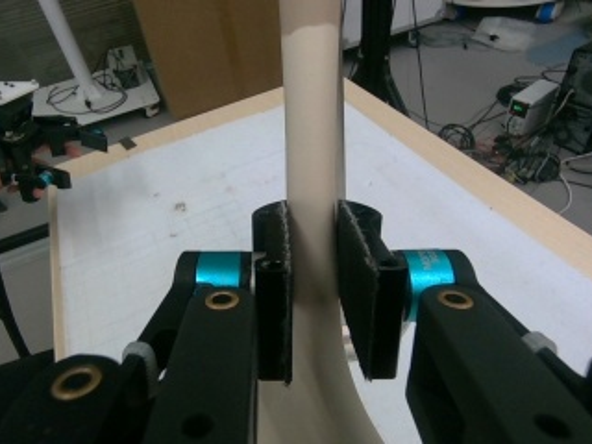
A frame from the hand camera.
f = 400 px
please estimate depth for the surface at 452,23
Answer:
254.7 cm.
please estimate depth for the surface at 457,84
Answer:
199.9 cm.
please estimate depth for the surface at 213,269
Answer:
8.4 cm.
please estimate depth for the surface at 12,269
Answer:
144.3 cm.
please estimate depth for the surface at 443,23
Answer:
256.8 cm.
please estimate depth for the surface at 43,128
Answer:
47.4 cm.
